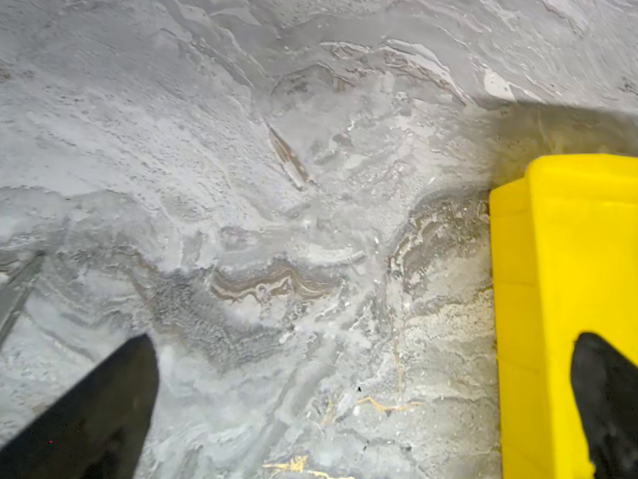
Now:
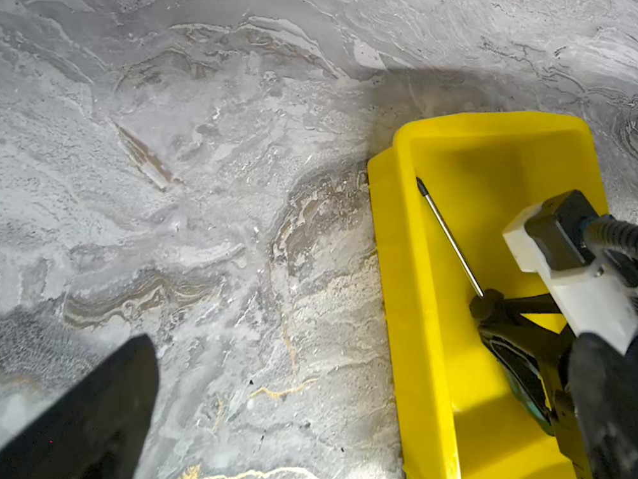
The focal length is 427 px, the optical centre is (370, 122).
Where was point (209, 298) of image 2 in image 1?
[329, 297]
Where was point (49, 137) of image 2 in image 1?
[216, 129]
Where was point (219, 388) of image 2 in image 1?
[330, 386]
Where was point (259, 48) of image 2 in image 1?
[394, 69]
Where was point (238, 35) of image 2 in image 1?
[376, 56]
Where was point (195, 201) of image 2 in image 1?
[325, 204]
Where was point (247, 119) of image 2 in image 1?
[377, 134]
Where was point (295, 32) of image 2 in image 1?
[428, 56]
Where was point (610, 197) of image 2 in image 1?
out of view
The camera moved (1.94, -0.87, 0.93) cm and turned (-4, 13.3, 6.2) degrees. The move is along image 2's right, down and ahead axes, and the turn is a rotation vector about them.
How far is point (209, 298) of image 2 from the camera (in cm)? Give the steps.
In image 1: (329, 297)
Lens distortion: small, but non-square pixels can throw off triangulation
Estimated depth: about 27.5 cm
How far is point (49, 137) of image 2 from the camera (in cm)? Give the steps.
In image 1: (216, 129)
Lens distortion: small
With the camera's turn undone = (216, 129) rotated by (4, -13.3, -6.2) degrees = (92, 123)
Shift in x = 92 - 49 = 43 px
Pixels from centre = 92 - 370 = -278 px
Depth = (focal length * move right - pixels from centre * move ahead) / shift = (427 * 1.94 - (-278) * 0.93) / 43 = (828.38 - (-258.54)) / 43 = 1086.92 / 43 = 25.3 cm
